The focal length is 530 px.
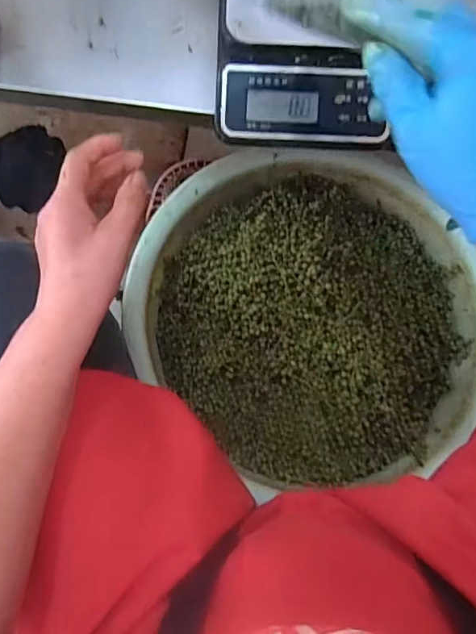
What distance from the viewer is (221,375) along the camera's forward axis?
1.799 feet

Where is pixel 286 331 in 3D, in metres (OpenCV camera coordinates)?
(0.046, 0.013, 0.527)

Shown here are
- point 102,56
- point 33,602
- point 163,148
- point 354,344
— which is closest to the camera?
point 33,602

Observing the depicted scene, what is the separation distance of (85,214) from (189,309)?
0.244m

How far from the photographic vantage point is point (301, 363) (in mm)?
526

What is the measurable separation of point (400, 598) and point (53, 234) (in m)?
0.333

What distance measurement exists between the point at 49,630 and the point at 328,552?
19.7 centimetres

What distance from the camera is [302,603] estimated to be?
37.3 cm

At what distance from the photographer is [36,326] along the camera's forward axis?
1.072 ft

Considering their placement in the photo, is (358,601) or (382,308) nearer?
(358,601)

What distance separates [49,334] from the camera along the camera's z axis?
323 millimetres

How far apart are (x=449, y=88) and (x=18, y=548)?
340mm

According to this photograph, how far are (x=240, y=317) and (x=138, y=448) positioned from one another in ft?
0.606

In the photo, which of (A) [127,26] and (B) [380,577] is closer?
(B) [380,577]

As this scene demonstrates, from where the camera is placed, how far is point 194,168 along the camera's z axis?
22.44 inches

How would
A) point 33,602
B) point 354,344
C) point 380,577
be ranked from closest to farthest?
point 33,602 → point 380,577 → point 354,344

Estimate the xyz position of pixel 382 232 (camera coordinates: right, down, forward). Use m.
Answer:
(0.162, -0.097, 0.600)

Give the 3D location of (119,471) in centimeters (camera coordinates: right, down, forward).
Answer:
(-8.7, 11.0, 39.0)

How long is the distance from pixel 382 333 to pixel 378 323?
1.1 centimetres

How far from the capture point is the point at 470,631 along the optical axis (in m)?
0.372

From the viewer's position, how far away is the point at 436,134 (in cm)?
24.8

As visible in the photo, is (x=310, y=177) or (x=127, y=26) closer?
(x=127, y=26)

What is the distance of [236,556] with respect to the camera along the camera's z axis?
40.0cm
